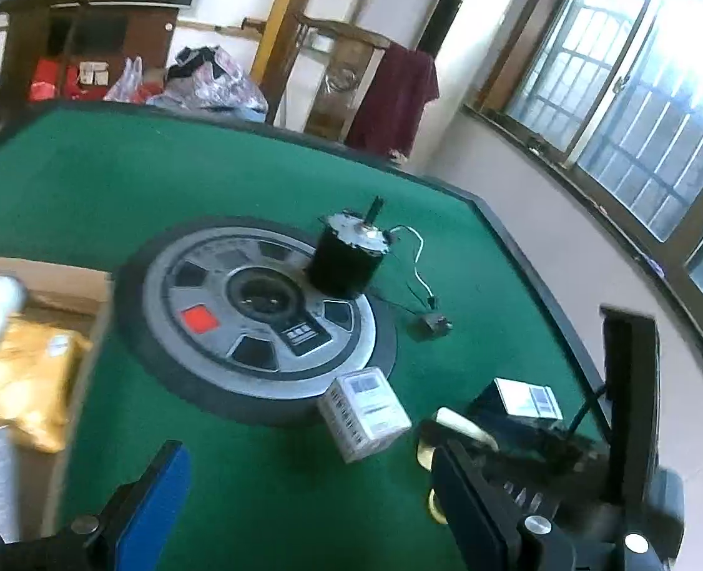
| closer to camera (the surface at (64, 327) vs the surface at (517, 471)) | The surface at (517, 471) |
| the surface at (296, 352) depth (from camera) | 26.3 cm |
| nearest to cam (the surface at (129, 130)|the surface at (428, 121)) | The surface at (129, 130) |
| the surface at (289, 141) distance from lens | 58.7 cm |
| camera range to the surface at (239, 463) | 18.5 cm |
